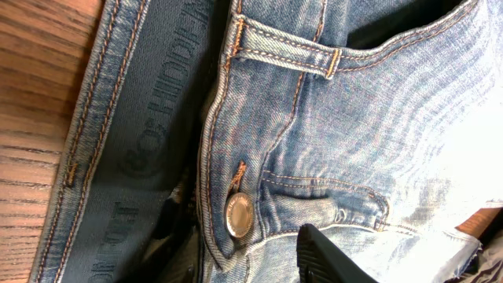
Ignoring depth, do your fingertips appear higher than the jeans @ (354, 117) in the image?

no

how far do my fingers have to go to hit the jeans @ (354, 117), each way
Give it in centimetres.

6.1 centimeters to the right; 1.9 centimeters up; 7.1 centimeters forward

